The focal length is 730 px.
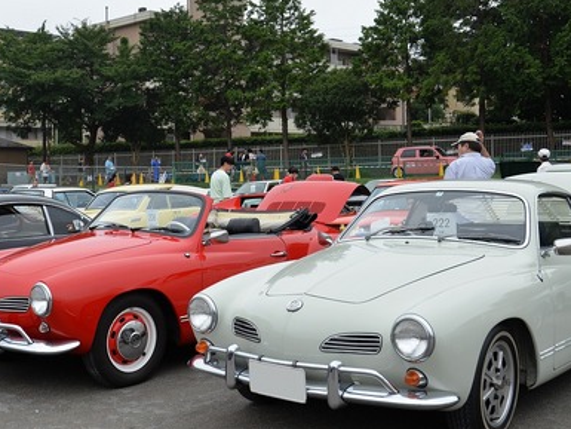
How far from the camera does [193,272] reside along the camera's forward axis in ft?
20.0

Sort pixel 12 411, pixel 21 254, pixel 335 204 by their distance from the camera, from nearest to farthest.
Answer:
pixel 12 411 → pixel 21 254 → pixel 335 204

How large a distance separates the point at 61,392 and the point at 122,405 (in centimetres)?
68

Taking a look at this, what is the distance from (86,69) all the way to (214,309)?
4371cm

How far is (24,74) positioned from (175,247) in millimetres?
40628

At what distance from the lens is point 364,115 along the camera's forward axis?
43.6m

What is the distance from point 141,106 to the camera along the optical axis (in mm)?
45520

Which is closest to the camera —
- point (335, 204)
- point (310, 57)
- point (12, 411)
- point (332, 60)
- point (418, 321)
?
point (418, 321)

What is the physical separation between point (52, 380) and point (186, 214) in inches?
71.6

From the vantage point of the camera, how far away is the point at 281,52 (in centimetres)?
3955

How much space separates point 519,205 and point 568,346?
967mm

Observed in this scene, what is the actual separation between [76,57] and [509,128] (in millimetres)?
26344

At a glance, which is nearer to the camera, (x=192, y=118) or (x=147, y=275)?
(x=147, y=275)

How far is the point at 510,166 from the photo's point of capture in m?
20.4

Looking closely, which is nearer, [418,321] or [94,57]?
[418,321]

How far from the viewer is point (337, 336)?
403cm

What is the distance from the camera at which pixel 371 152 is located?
43288 mm

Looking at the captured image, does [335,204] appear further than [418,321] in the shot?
Yes

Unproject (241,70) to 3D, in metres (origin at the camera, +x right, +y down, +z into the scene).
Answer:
(-2.56, -8.28, 41.81)

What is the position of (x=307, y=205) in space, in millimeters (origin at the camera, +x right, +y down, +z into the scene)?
(324, -135, 10960)

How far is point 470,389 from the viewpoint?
401 centimetres

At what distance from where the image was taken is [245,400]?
5.25 metres

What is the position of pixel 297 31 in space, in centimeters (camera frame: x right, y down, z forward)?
(64, -998, 3990)
